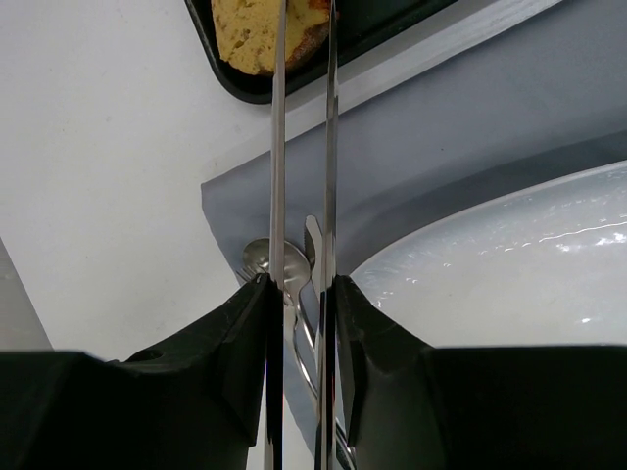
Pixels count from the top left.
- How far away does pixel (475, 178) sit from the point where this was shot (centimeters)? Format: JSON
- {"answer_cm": 20.3}
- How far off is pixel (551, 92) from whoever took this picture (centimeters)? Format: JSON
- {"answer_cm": 17.8}
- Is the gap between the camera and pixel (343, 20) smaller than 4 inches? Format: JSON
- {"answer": false}
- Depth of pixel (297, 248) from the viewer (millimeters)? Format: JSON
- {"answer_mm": 261}
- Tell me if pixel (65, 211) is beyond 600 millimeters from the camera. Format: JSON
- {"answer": false}
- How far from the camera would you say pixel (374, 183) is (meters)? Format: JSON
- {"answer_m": 0.228}
